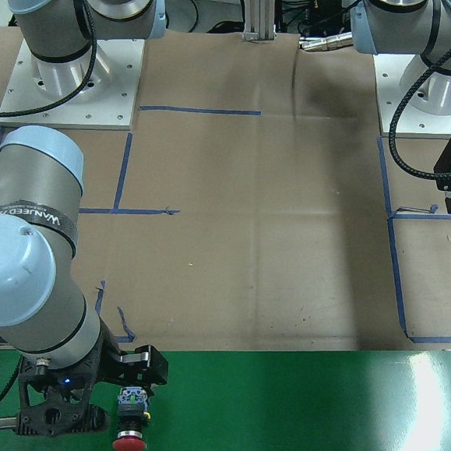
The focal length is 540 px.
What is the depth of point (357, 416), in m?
0.739
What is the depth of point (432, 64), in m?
1.027
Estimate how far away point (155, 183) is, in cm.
99.5
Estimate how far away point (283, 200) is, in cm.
99.0
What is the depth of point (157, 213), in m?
0.959
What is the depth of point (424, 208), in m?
0.989
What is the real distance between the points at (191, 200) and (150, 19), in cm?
31.6
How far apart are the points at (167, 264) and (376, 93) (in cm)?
56.4
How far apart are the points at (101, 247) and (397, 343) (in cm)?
52.2
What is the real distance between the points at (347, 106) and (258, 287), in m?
0.444
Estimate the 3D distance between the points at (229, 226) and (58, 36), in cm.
44.5
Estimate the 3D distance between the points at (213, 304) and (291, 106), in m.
0.464
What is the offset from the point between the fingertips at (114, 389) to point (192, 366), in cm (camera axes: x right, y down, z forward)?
8.2, -1.3, 7.8
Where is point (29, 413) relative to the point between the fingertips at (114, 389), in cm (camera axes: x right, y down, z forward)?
-2.1, -2.0, -17.6
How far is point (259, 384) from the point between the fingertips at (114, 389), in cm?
19.0
